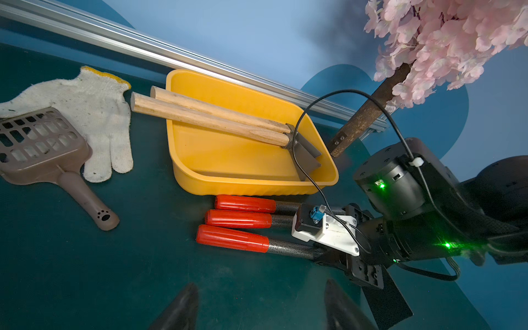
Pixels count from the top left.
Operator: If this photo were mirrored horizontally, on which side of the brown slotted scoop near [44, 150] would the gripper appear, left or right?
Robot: Left.
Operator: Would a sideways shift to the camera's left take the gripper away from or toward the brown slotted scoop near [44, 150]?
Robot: Toward.
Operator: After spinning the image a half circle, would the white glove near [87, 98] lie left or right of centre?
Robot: Right.
